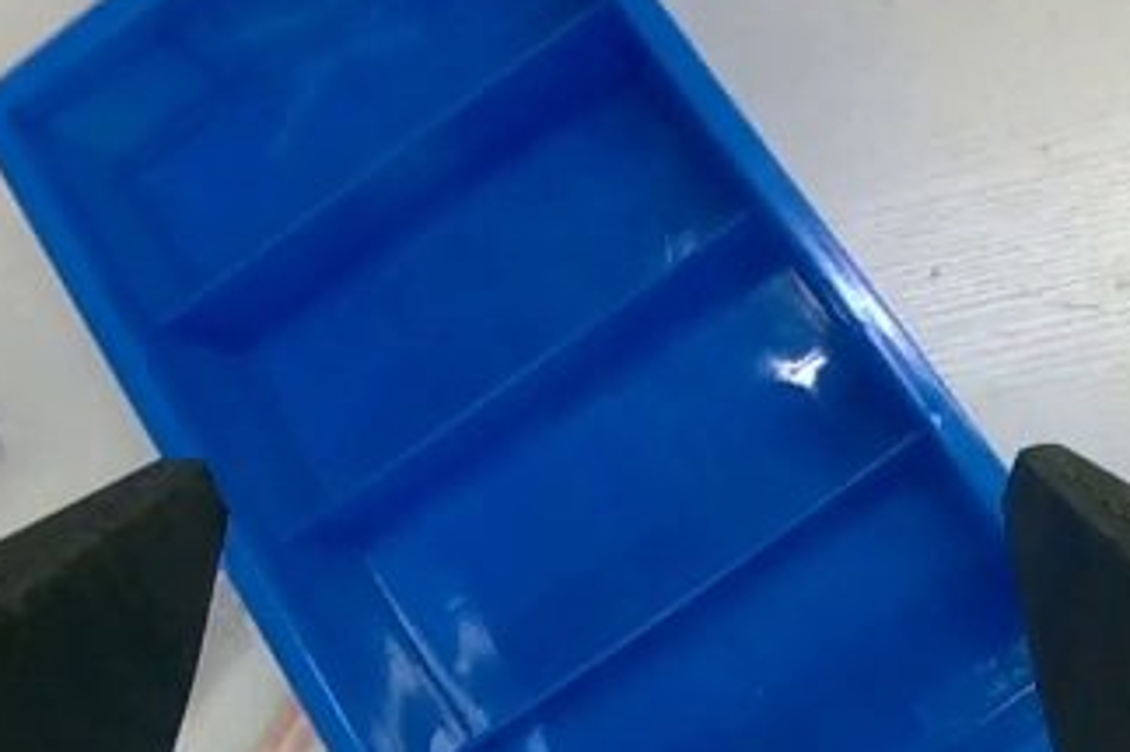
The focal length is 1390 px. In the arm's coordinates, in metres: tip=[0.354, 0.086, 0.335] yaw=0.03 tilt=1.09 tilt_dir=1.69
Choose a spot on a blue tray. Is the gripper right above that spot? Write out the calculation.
Blue tray: pixel (624, 561)
Where the gripper would land: (811, 553)
Gap right in the picture ≈ -0.062 m
Gap up in the picture ≈ -0.001 m
Picture right, in the arm's axes = (cos(yaw), sin(yaw)) = (cos(0.03), sin(0.03)) = (1.000, 0.030)
Picture up, in the arm's axes = (-sin(yaw), cos(yaw)) = (-0.030, 1.000)
Move = gap right × picture right + gap up × picture up = -0.062 × (1.000, 0.030) + (-0.001) × (-0.030, 1.000) = (-0.062, -0.003) m
New position = tip + move = (0.354, 0.086) + (-0.062, -0.003) = (0.292, 0.083) m
Length of the move = √((-0.062)² + (-0.003)²) = 0.062 m
Lined up (within 0.02 m)? 0.062 ≥ 0.02, so no
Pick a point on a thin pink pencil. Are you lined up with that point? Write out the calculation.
Thin pink pencil: pixel (281, 746)
Where the gripper would land: (811, 553)
Gap right in the picture ≈ -0.180 m
Gap up in the picture ≈ -0.061 m
Picture right, in the arm's axes = (cos(yaw), sin(yaw)) = (cos(0.03), sin(0.03)) = (1.000, 0.030)
Picture up, in the arm's axes = (-sin(yaw), cos(yaw)) = (-0.030, 1.000)
Move = gap right × picture right + gap up × picture up = -0.180 × (1.000, 0.030) + (-0.061) × (-0.030, 1.000) = (-0.178, -0.066) m
New position = tip + move = (0.354, 0.086) + (-0.178, -0.066) = (0.176, 0.020) m
Length of the move = √((-0.178)² + (-0.066)²) = 0.190 m
Lined up (within 0.02 m)? 0.190 ≥ 0.02, so no
